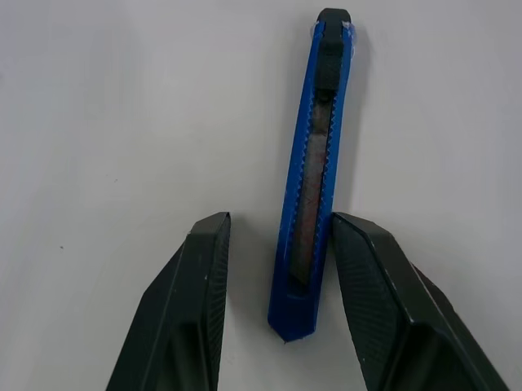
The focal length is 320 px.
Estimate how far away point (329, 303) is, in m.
0.10
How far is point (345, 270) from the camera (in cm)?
8.9
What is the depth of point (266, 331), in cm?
9.5
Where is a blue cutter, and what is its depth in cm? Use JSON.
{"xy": [314, 180], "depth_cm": 9.8}
